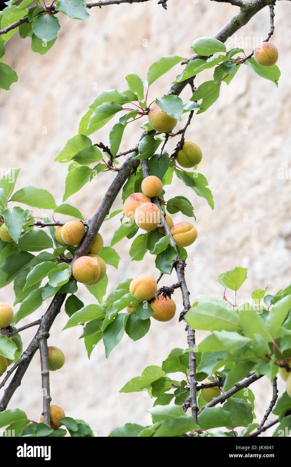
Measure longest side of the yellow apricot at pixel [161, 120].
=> 4.7 cm.
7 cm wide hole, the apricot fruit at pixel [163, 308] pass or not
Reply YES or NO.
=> YES.
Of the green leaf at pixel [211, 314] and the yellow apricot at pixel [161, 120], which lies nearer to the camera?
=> The green leaf.
